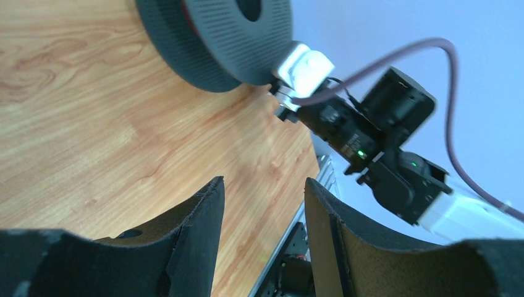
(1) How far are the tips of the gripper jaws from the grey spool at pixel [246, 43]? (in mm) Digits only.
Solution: 204
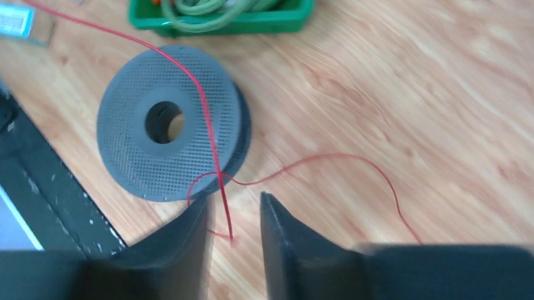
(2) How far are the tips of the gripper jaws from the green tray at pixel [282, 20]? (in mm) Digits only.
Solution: 280
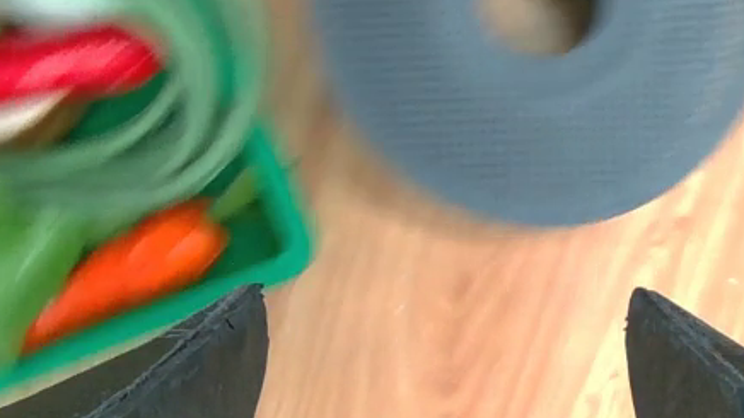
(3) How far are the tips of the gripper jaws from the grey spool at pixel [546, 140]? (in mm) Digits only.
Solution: 176
